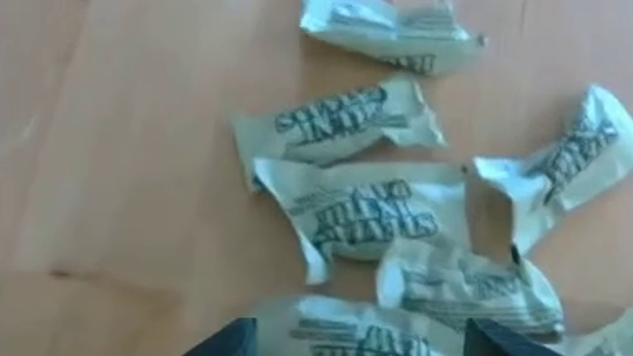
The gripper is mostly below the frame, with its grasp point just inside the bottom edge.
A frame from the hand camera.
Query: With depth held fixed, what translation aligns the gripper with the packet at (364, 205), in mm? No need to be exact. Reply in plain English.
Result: In its own frame, the gripper should go toward the packet at (364, 205) by 0 millimeters left and 20 millimeters up.
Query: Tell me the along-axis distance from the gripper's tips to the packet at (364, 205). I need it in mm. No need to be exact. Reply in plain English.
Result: Counting only the direction the gripper points, the packet at (364, 205) is ahead of the jaw tips by 36 millimeters.
